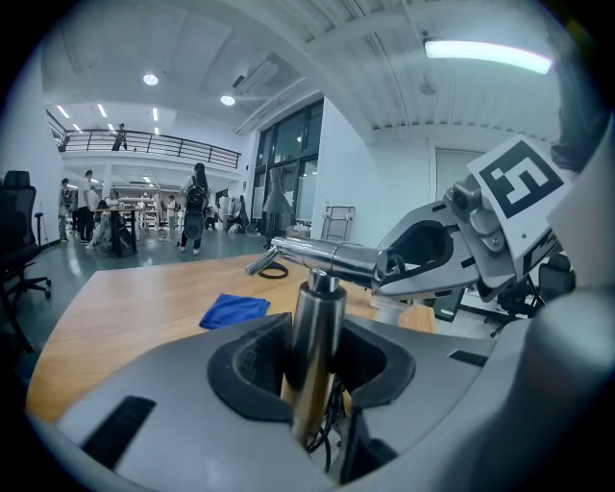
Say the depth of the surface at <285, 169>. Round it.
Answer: 411 centimeters
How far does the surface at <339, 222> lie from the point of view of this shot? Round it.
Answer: 282 centimeters
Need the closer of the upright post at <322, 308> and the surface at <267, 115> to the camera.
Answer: the upright post at <322, 308>
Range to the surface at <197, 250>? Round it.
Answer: 221 centimeters
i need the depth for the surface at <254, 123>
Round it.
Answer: 405 centimeters
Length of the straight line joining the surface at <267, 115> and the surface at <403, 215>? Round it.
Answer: 503 centimeters
